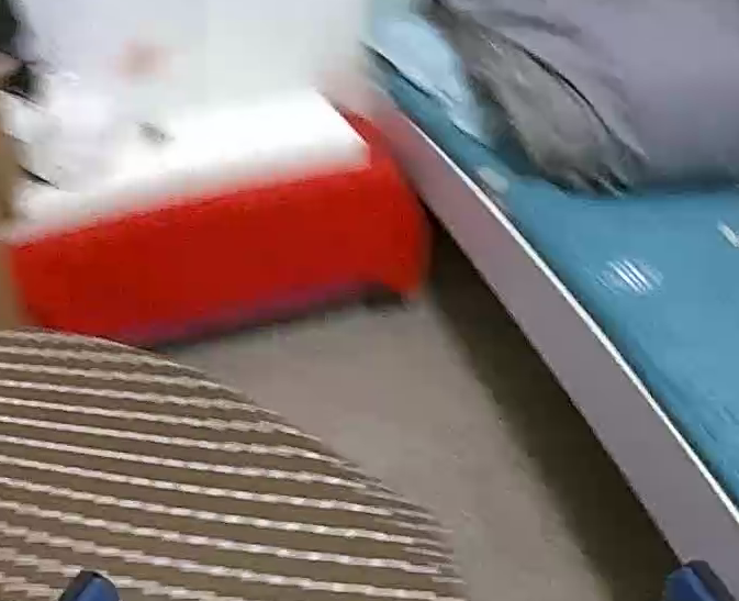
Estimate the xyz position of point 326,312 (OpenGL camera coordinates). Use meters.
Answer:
(-0.093, -0.026, -1.464)

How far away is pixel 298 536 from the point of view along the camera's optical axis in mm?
250

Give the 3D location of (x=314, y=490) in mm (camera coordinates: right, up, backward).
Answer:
(-23, -77, -266)

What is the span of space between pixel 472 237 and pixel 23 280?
31.31 inches

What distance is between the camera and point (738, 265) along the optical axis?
0.887 meters

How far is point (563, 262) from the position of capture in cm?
89.7

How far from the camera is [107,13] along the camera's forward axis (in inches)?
48.17

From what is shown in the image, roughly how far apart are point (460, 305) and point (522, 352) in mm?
188

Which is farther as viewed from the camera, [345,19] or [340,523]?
[345,19]

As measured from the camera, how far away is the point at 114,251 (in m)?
1.147

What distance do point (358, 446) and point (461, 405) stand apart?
0.704 ft

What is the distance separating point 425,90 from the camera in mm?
1309

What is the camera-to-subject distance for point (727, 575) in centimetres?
59.9

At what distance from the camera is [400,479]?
1.123 metres

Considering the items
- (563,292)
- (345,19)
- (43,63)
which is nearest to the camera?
(563,292)

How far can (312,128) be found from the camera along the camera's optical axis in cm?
130.3

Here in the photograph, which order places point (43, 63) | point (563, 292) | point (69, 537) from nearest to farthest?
1. point (69, 537)
2. point (563, 292)
3. point (43, 63)

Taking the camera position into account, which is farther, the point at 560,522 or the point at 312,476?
the point at 560,522

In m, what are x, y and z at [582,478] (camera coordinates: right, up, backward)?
(0.371, -0.304, -1.104)

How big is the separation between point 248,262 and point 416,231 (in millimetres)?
339

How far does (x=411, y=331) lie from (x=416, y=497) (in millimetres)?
416

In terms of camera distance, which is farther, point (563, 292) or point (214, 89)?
point (214, 89)

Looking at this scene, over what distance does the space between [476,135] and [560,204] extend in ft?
0.810
